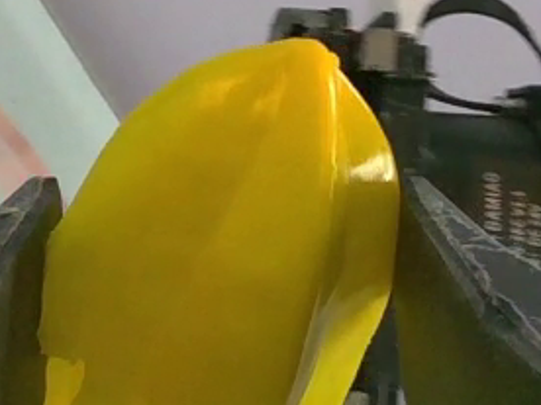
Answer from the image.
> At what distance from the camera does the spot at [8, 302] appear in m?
0.102 meters
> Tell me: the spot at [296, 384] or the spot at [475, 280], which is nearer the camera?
the spot at [475, 280]
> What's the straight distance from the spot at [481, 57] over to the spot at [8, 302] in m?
0.631 meters
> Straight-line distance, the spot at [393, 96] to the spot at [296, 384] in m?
0.078 meters
